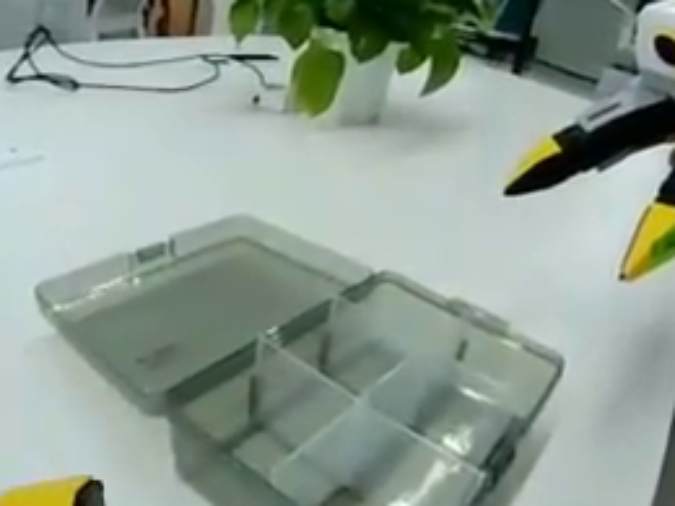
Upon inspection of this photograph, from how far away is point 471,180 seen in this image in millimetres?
631

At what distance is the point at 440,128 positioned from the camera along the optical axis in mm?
836

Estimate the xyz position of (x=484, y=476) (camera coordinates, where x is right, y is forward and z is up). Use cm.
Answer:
(5.0, 17.6, -7.9)

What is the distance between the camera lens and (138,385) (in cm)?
21.7

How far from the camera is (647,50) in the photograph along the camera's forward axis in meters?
0.28

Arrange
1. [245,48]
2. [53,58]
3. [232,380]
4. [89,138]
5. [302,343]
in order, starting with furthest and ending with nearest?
[245,48]
[53,58]
[89,138]
[302,343]
[232,380]

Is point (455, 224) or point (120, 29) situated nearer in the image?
point (455, 224)

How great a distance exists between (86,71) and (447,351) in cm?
79.1

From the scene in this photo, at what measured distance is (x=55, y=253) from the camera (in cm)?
34.6

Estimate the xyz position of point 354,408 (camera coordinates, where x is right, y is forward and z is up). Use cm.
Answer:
(0.6, 21.0, -6.1)

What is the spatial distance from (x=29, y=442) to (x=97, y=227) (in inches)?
8.25

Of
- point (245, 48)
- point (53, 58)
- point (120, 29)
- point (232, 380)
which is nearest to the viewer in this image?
point (232, 380)

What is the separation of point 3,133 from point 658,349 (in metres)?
0.67

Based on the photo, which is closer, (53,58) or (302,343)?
(302,343)

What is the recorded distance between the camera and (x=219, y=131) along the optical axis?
0.63m

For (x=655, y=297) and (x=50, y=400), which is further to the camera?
(x=655, y=297)

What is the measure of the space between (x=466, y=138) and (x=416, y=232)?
0.39 metres

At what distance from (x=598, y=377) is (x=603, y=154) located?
14.6 centimetres

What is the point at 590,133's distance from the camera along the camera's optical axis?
1.008ft

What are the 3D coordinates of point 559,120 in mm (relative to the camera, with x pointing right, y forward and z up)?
(506, 1161, 308)

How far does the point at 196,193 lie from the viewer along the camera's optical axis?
46.6 cm

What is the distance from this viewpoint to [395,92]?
3.367 feet

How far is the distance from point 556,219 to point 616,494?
1.272 feet
